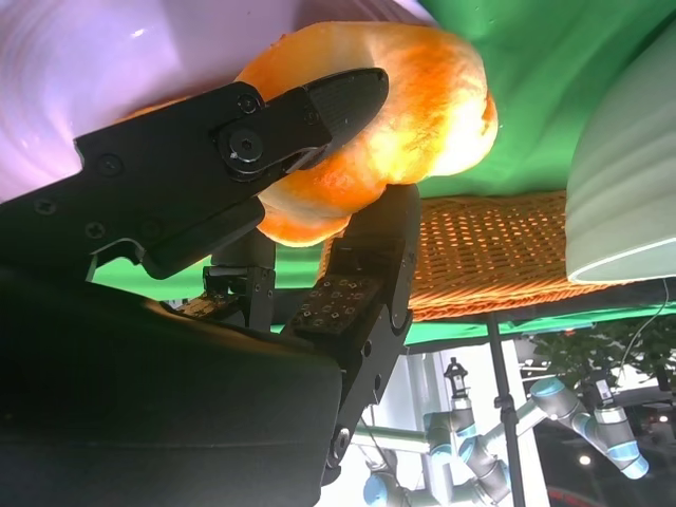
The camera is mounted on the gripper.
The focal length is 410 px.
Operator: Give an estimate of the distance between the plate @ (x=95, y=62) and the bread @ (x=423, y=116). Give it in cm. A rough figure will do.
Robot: That's roughly 12 cm.
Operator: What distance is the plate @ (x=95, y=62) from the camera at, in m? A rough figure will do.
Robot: It's roughly 0.14 m from the lens.
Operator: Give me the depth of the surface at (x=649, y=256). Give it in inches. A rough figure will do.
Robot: Maybe 9 in.
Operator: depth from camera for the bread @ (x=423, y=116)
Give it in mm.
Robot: Looks like 116 mm.
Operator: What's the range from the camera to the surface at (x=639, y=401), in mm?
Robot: Its depth is about 4535 mm.
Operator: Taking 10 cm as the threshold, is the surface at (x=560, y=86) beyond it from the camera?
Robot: yes
